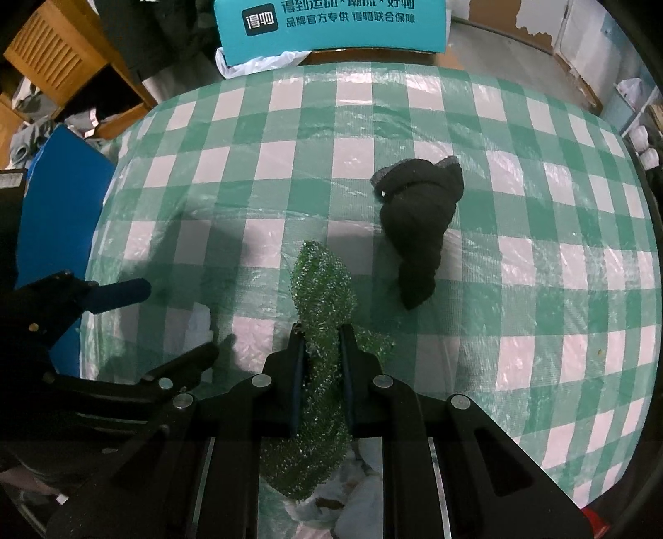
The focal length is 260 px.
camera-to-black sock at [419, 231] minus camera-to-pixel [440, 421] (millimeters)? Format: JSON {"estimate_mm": 64}
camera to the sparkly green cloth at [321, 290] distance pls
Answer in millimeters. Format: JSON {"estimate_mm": 123}
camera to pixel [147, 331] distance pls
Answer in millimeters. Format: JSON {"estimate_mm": 166}
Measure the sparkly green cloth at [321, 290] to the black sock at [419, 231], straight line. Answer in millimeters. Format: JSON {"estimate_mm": 58}
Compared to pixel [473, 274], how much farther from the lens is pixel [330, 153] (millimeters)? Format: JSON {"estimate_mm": 33}
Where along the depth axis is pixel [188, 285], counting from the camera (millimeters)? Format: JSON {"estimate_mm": 172}
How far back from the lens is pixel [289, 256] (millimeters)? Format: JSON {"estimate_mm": 167}
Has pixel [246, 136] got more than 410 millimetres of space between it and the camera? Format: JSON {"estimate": false}
